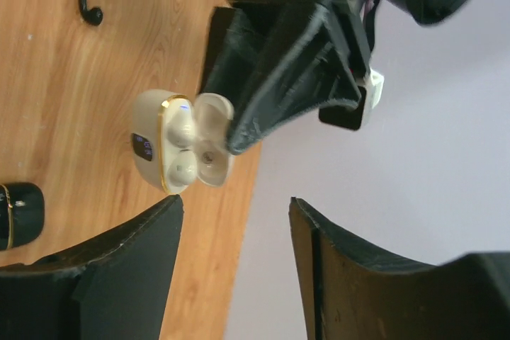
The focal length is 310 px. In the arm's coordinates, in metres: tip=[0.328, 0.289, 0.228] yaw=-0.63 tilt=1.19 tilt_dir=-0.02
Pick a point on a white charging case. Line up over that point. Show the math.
White charging case: pixel (181, 154)
Going straight down, the gripper lands at: (4, 157)
Error right in the image ≈ -0.001 m
Error up in the image ≈ 0.024 m
Image right, in the arm's axes = (cos(yaw), sin(yaw)) = (cos(-0.63), sin(-0.63)) = (0.808, -0.589)
Image up, in the arm's axes = (-sin(yaw), cos(yaw)) = (0.589, 0.808)
Move = error right × image right + error up × image up = -0.001 × (0.808, -0.589) + 0.024 × (0.589, 0.808) = (0.013, 0.020) m
Goal = tip + move = (0.328, 0.289) + (0.013, 0.020) = (0.341, 0.309) m
Distance to move = √(0.013² + 0.020²) = 0.024 m
Lined up before the move (within 0.02 m)? 0.024 ≥ 0.02, so no
